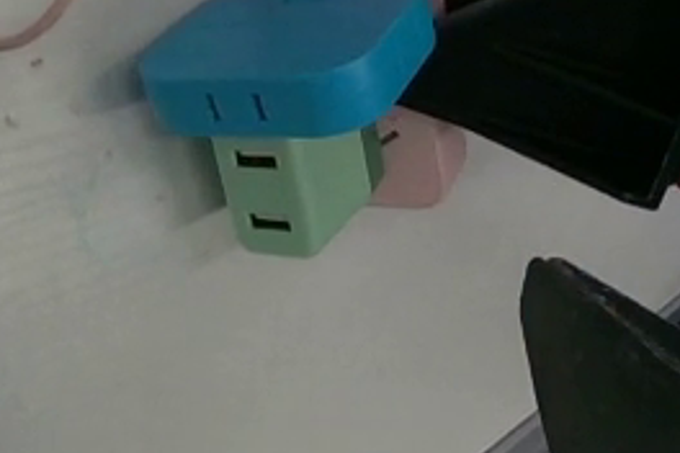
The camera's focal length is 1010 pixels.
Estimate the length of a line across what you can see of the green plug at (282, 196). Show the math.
True span ≈ 3.9 cm
Edge pixels: (229, 200), (373, 190)
Span in pixels = √((373 − 229)² + (200 − 190)²) = 144 px
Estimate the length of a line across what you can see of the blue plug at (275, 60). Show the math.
True span ≈ 6.8 cm
Edge pixels: (142, 60), (423, 60)
Span in pixels = 423 − 142 = 281 px
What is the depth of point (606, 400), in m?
0.11
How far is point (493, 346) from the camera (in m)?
0.39
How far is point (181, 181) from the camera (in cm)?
27.6
